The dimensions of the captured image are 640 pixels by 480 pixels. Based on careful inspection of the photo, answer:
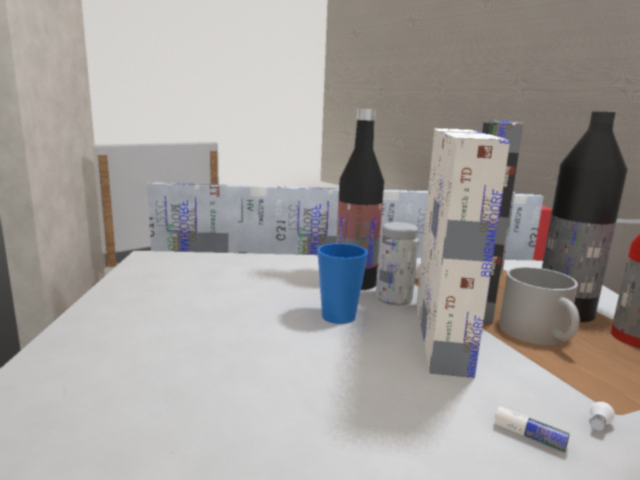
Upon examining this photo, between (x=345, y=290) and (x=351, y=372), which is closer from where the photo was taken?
(x=351, y=372)

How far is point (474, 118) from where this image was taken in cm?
455.1

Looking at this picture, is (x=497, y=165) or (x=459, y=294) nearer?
(x=497, y=165)

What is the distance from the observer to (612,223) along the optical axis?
68.6 cm

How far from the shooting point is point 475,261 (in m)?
0.522

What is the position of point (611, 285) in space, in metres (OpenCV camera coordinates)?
(1.511, 0.236, 2.448)

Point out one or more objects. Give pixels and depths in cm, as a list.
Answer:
- bottle [586, 212]: 68.0 cm
- battery [532, 429]: 45.3 cm

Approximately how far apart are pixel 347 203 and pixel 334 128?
17.710 ft

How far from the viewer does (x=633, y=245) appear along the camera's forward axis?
645mm

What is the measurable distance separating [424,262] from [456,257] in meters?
0.174

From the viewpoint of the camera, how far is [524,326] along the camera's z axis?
65.2 centimetres

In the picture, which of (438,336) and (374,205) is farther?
(374,205)

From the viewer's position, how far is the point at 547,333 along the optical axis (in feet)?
2.110

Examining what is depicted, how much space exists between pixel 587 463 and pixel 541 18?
439.4 cm

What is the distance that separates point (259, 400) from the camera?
1.651 feet

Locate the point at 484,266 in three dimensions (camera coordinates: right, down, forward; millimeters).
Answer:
(182, 29, 523)

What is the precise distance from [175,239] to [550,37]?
13.053 ft

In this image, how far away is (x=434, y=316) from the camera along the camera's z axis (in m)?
0.560
